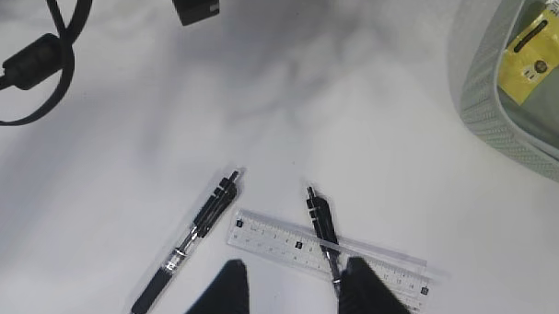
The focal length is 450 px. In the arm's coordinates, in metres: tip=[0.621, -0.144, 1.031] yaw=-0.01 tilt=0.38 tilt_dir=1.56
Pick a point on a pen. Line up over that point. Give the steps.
Pen: at (224, 194)
Going straight down, the gripper lands at: (286, 194)
Gap right in the picture ≈ -0.048 m
Gap up in the picture ≈ 0.001 m
Picture right, in the arm's axes = (cos(yaw), sin(yaw)) = (cos(-0.01), sin(-0.01)) = (1.000, -0.010)
Picture up, in the arm's axes = (-sin(yaw), cos(yaw)) = (0.010, 1.000)
Move = gap right · picture right + gap up · picture up = -0.048 · (1.000, -0.010) + 0.001 · (0.010, 1.000) = (-0.048, 0.001) m
New position = tip + move = (0.621, -0.144) + (-0.048, 0.001) = (0.573, -0.143) m
Length of the move = √((-0.048)² + 0.001²) = 0.048 m
Lined up to begin with (within 0.02 m)? 0.048 ≥ 0.02, so no
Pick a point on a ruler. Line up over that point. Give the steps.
Ruler: at (287, 244)
Going straight down, the gripper lands at: (286, 194)
Gap right in the picture ≈ 0.000 m
Gap up in the picture ≈ -0.039 m
Picture right, in the arm's axes = (cos(yaw), sin(yaw)) = (cos(-0.01), sin(-0.01)) = (1.000, -0.010)
Picture up, in the arm's axes = (-sin(yaw), cos(yaw)) = (0.010, 1.000)
Move = gap right · picture right + gap up · picture up = 0.000 · (1.000, -0.010) + (-0.039) · (0.010, 1.000) = (0.000, -0.039) m
New position = tip + move = (0.621, -0.144) + (0.000, -0.039) = (0.621, -0.183) m
Length of the move = √(0.000² + (-0.039)²) = 0.039 m
Lined up to begin with (within 0.02 m)? 0.039 ≥ 0.02, so no
